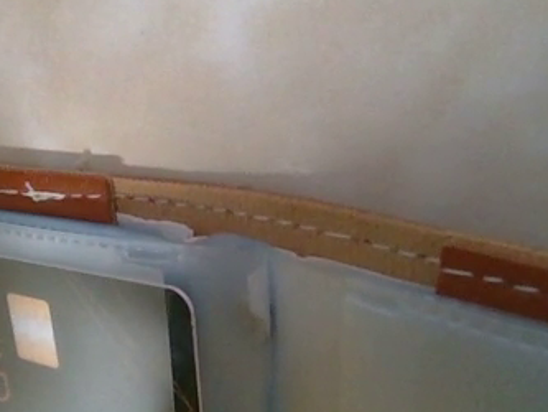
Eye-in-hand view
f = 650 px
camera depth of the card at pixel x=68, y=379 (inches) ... 3.5
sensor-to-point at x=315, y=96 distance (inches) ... 2.9
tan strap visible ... yes
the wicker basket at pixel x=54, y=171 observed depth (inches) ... not in view
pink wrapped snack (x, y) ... not in the image
